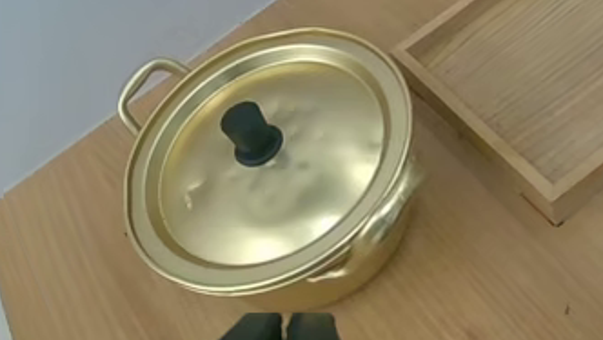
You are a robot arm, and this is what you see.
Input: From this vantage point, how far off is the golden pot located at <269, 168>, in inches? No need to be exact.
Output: Approximately 14 in.
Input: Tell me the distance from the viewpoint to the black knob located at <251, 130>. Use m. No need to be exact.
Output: The black knob located at <251, 130> sits about 0.36 m away.
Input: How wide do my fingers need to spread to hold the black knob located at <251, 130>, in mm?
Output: Approximately 33 mm.
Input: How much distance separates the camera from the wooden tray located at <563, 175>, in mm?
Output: It's about 388 mm away.
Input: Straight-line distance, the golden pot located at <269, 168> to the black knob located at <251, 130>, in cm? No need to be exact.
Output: Close to 2 cm.
